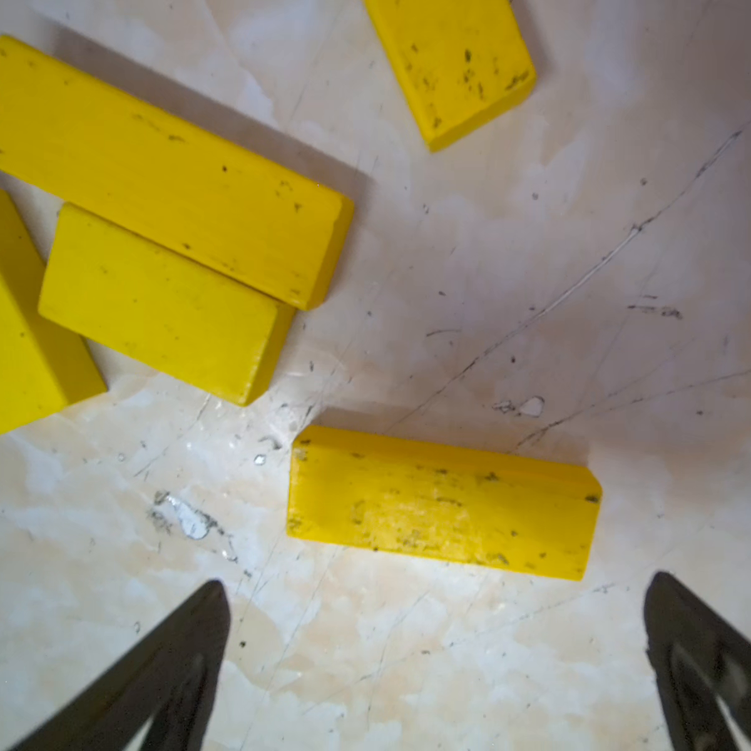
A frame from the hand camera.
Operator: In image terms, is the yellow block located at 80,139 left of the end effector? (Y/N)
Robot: Y
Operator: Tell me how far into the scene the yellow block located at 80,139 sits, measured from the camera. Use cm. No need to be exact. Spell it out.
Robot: Eleven centimetres
